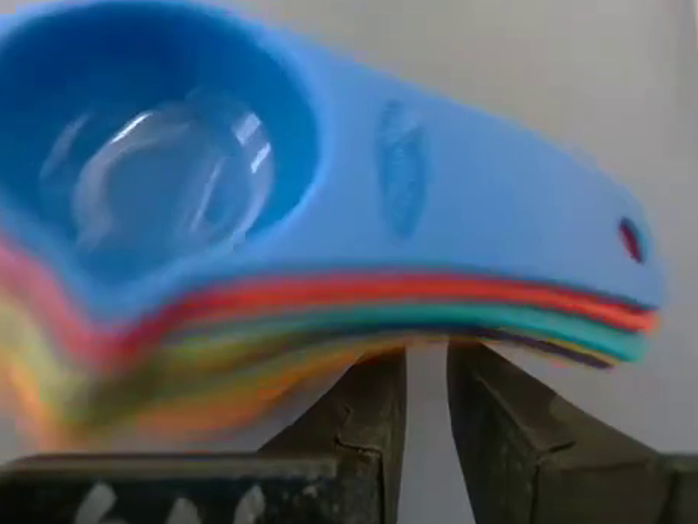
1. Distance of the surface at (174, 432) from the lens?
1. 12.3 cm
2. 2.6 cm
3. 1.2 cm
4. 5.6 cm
1. 12.3 cm
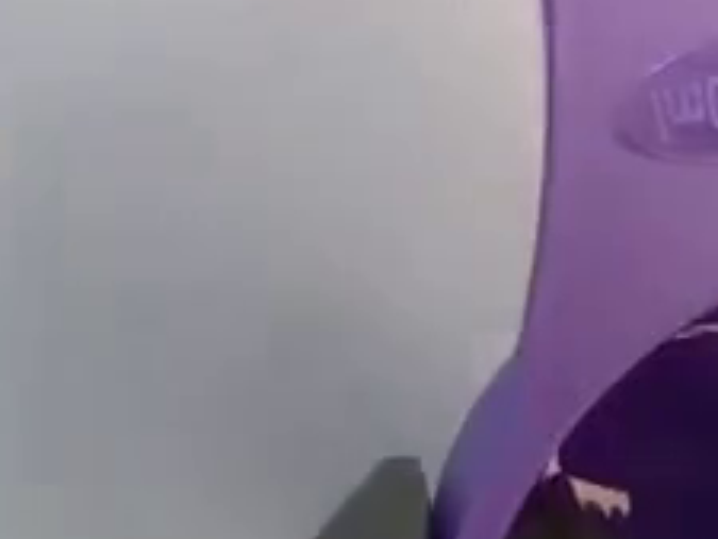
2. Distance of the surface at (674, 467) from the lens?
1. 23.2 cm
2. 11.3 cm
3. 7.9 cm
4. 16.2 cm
2. 11.3 cm
